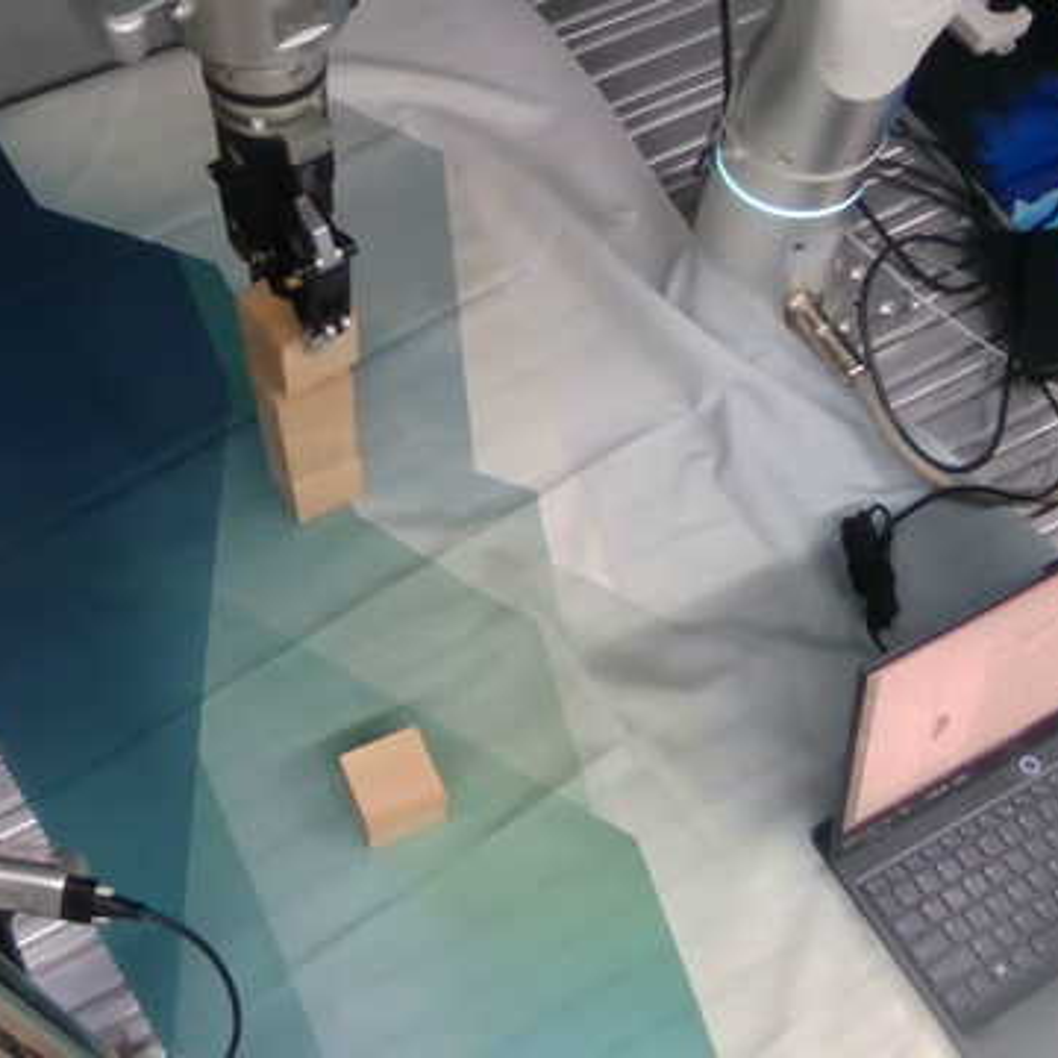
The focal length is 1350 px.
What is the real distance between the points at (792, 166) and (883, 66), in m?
0.107
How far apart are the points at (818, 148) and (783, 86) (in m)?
0.059
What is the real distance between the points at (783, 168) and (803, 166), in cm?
1.6
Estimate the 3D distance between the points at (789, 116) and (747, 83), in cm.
4.4
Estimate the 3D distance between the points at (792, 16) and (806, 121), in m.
0.084
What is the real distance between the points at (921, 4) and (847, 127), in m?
0.113
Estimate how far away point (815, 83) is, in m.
0.962
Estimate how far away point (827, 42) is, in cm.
91.9
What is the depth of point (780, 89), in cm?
98.7
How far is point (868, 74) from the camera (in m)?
0.952
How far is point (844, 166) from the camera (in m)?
1.039
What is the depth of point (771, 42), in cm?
97.6
